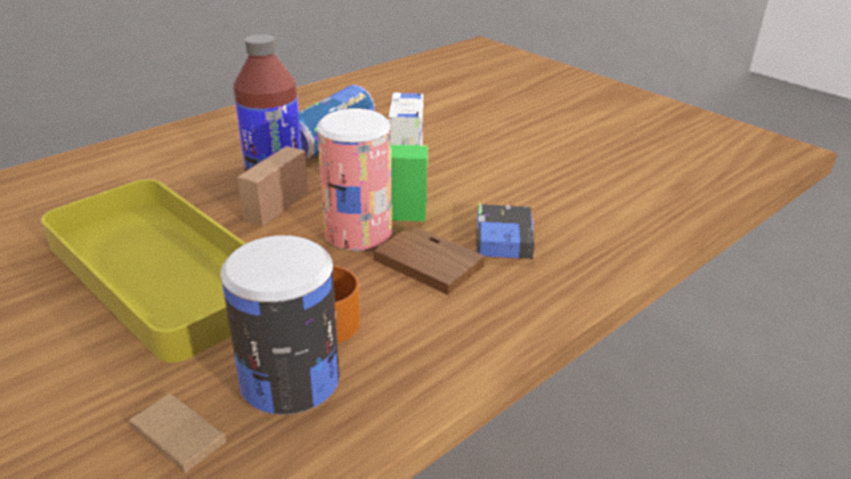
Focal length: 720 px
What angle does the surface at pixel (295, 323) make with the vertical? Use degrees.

0

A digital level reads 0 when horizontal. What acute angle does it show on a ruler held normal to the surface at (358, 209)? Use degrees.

0

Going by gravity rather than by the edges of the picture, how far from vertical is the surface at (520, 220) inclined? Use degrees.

90

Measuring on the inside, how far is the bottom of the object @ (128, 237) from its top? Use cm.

2.8

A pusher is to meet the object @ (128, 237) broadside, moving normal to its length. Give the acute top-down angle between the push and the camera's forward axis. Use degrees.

45

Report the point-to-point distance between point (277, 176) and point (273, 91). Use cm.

9.0

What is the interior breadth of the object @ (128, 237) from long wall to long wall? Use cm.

11.2

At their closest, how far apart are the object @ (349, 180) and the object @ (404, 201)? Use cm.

0.4

